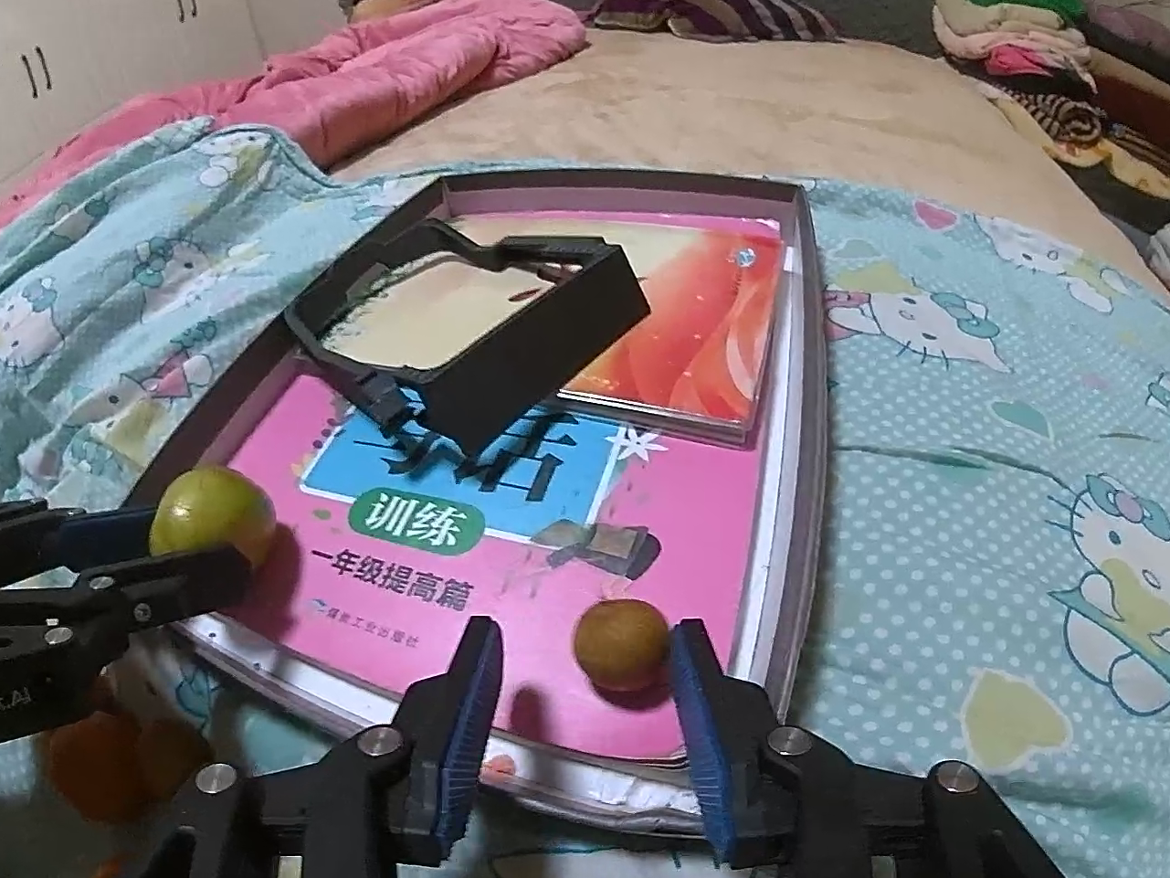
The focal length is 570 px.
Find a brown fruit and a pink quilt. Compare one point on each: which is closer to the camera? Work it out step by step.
Brown fruit: pixel (619, 639), depth ≈ 12.6 cm
Pink quilt: pixel (340, 96), depth ≈ 46.3 cm
Compare the depths: 12.6 < 46.3
Answer: brown fruit
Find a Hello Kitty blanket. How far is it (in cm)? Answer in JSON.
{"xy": [1070, 587], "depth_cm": 12.6}
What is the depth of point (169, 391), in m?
0.229
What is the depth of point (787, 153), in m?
0.385
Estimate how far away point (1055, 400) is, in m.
0.183
